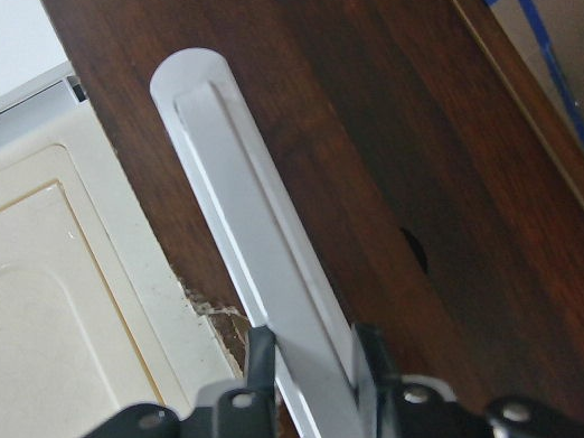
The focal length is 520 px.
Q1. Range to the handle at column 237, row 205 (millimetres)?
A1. 155 millimetres

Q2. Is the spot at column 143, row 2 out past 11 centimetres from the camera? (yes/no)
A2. yes

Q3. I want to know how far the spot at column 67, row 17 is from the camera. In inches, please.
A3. 7.4 inches

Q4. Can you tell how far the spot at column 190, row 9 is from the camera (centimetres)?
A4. 19.0 centimetres

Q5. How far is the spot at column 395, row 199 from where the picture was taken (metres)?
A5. 0.265 metres

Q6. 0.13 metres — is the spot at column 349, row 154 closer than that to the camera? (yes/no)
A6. no

